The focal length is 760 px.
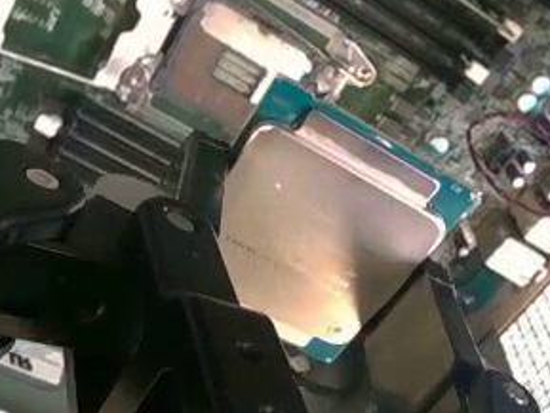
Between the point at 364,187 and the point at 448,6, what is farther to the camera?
the point at 448,6

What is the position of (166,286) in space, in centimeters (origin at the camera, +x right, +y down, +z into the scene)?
(-1.4, 1.0, 9.4)

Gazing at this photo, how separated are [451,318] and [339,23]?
20.6 centimetres

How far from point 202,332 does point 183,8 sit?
25.0 centimetres

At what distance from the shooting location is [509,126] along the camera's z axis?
338 mm

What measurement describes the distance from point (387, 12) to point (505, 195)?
0.104m

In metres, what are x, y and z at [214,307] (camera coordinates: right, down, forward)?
(-0.007, 0.012, 0.091)

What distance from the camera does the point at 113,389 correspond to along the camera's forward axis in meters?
0.104

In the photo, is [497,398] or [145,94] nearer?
[497,398]

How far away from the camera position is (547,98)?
33.1cm

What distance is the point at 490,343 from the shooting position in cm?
35.0

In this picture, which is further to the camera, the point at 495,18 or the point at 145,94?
the point at 145,94

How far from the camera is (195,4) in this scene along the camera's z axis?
31.3cm

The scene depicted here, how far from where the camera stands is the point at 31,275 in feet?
0.328

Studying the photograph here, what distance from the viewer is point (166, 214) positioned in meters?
0.113

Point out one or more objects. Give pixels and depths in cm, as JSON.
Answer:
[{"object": "cpu", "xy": [316, 227], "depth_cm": 14.1}]

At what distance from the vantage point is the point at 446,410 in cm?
12.0

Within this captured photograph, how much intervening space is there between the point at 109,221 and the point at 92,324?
17 millimetres
